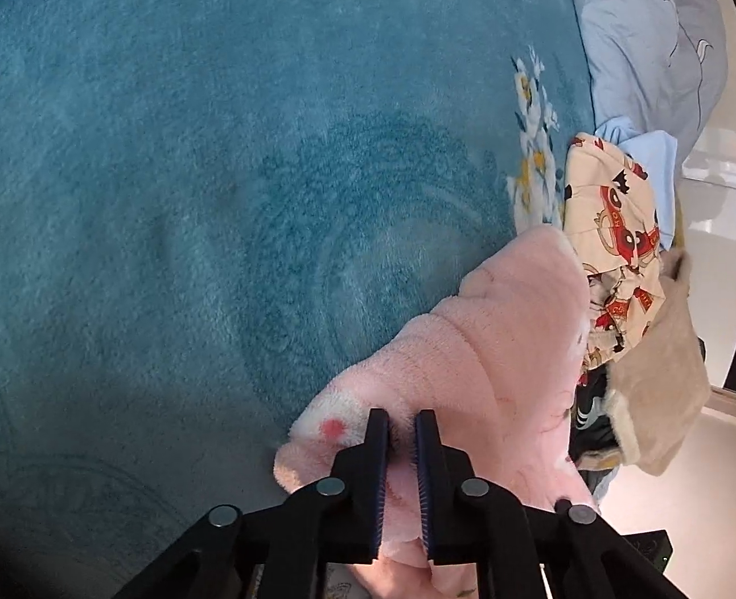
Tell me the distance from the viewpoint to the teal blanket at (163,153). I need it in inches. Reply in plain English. It's roughly 3.7in from the lens.
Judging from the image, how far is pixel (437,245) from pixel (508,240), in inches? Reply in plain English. ~3.4in
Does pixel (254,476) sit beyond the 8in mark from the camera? no
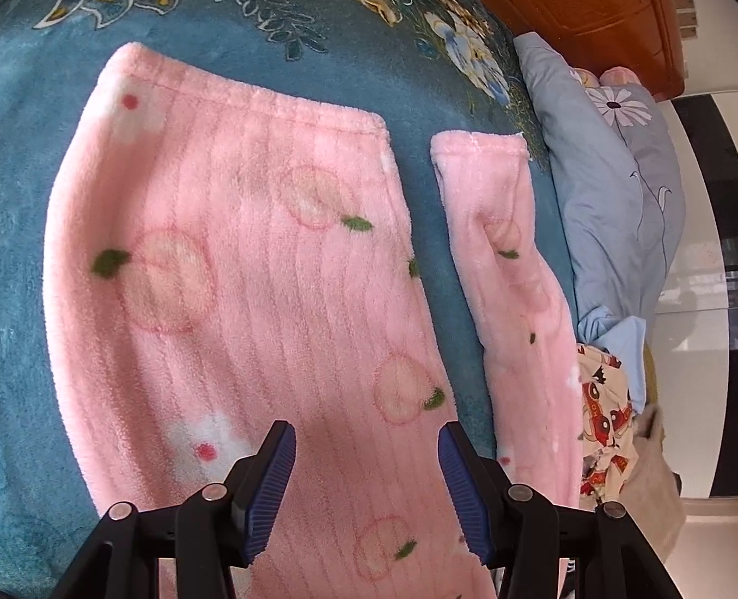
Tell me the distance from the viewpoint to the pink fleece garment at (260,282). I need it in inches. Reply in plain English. It's roughly 5.2in from the lens.
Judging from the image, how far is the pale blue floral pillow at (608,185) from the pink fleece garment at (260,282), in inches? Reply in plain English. ~23.0in
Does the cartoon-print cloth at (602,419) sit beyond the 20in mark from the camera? no
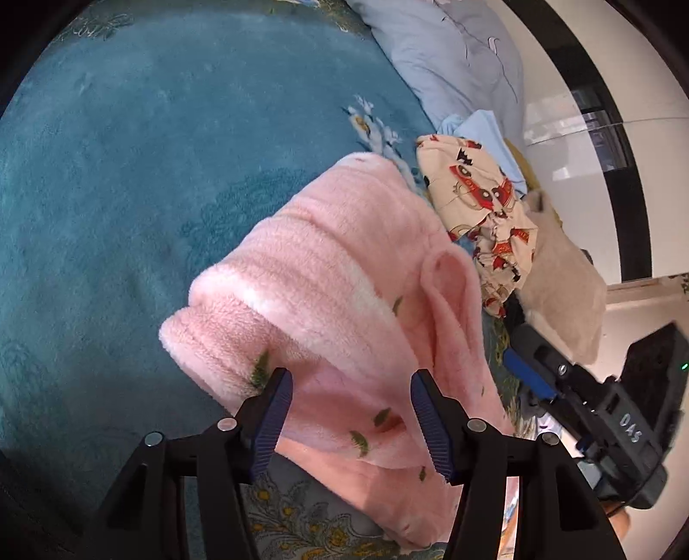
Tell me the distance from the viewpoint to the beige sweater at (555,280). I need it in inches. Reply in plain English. It's roughly 15.3in from the lens.
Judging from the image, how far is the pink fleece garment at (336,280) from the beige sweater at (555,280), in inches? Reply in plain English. ~19.1in
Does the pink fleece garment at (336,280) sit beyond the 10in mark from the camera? no
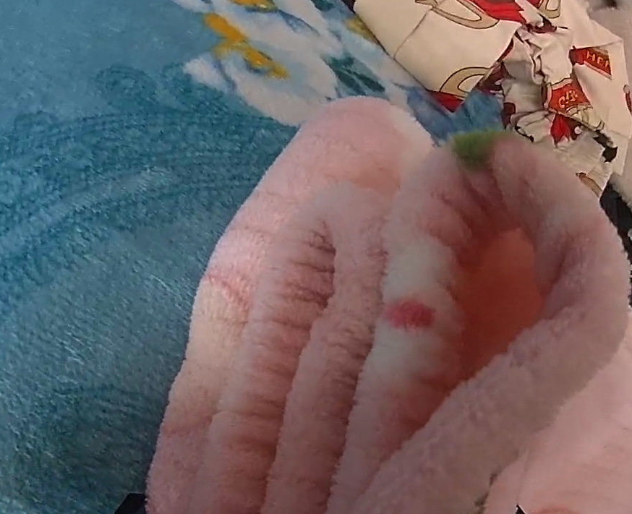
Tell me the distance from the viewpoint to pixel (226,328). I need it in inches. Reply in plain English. It's roughly 4.0in from the lens.
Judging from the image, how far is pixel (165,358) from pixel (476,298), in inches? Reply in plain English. ~3.4in
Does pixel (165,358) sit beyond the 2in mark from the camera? yes
